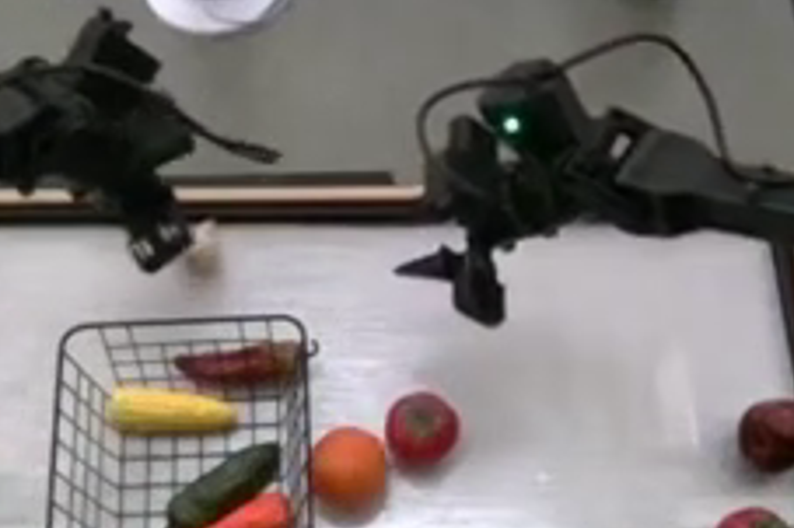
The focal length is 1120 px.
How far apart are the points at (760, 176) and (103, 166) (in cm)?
51.6
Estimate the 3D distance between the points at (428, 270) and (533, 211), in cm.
10.8
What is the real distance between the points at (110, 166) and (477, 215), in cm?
31.2
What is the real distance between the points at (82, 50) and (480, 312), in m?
0.38
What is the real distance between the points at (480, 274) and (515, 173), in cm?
8.7
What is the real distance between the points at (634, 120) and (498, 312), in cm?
18.6
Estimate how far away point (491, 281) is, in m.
0.92
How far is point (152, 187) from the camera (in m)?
0.99
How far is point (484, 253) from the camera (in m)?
0.94
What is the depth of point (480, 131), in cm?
96.5
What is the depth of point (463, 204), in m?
0.87
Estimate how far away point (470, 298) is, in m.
0.90
